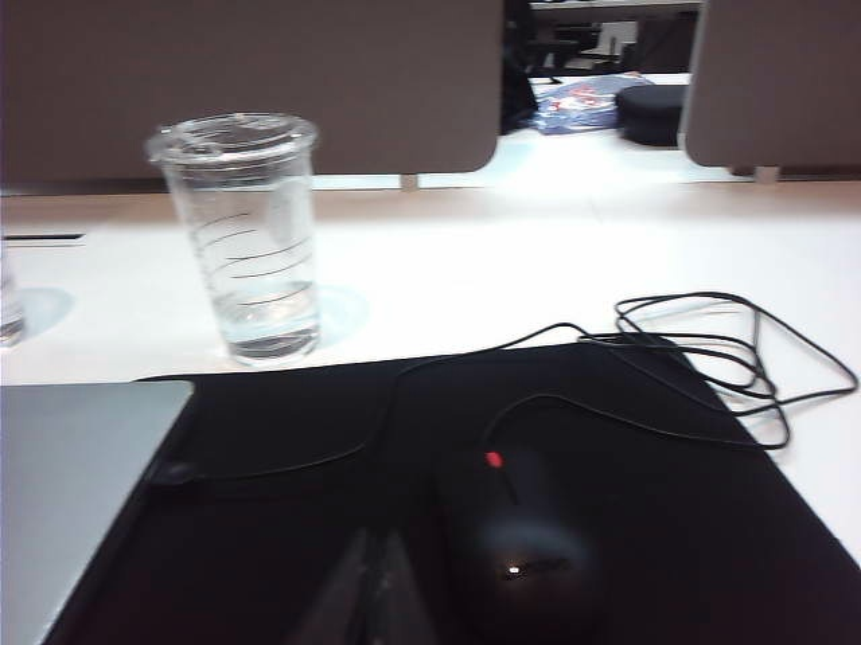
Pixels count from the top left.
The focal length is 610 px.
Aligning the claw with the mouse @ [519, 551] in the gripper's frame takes 38 mm right and 114 mm down.
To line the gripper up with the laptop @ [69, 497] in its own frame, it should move 160 mm left and 131 mm down.
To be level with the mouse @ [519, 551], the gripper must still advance 91 mm.
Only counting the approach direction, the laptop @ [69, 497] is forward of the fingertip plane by 129 mm.
